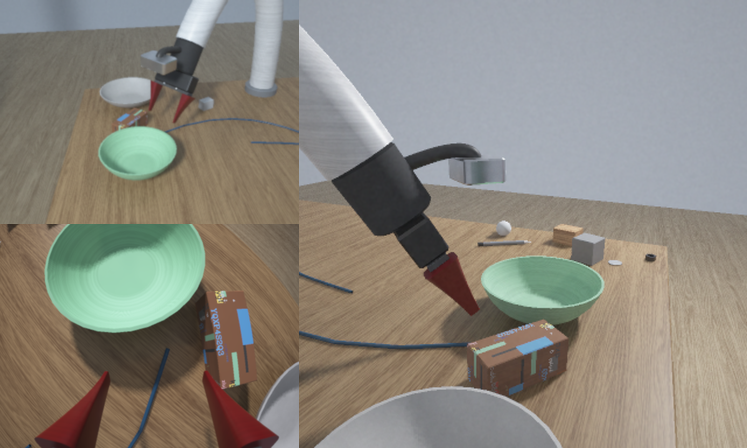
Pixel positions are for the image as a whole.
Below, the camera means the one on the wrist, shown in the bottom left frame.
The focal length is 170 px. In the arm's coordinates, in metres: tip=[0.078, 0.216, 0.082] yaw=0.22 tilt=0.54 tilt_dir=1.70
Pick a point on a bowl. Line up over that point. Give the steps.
Bowl: at (124, 265)
Spot straight below the gripper: (153, 369)
Error right in the image ≈ -0.032 m
Error up in the image ≈ 0.115 m
Image right, in the arm's axes = (cos(yaw), sin(yaw)) = (cos(0.22), sin(0.22)) = (0.976, 0.218)
Image up, in the arm's axes = (-sin(yaw), cos(yaw)) = (-0.218, 0.976)
Move = error right · image right + error up · image up = -0.032 · (0.976, 0.218) + 0.115 · (-0.218, 0.976) = (-0.056, 0.105) m
Target = tip + move = (0.078, 0.216) + (-0.056, 0.105) = (0.022, 0.321) m
Distance to move = √((-0.056)² + 0.105²) = 0.119 m
Lined up before the move (within 0.02 m)? 0.119 ≥ 0.02, so no
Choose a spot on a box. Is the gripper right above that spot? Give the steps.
Box: at (226, 337)
Spot straight below the gripper: (153, 369)
Error right in the image ≈ 0.063 m
Error up in the image ≈ 0.029 m
Image right, in the arm's axes = (cos(yaw), sin(yaw)) = (cos(0.22), sin(0.22)) = (0.976, 0.218)
Image up, in the arm's axes = (-sin(yaw), cos(yaw)) = (-0.218, 0.976)
Move = error right · image right + error up · image up = 0.063 · (0.976, 0.218) + 0.029 · (-0.218, 0.976) = (0.055, 0.042) m
Target = tip + move = (0.078, 0.216) + (0.055, 0.042) = (0.133, 0.258) m
Distance to move = √(0.055² + 0.042²) = 0.069 m
Lined up (within 0.02 m)? 0.069 ≥ 0.02, so no
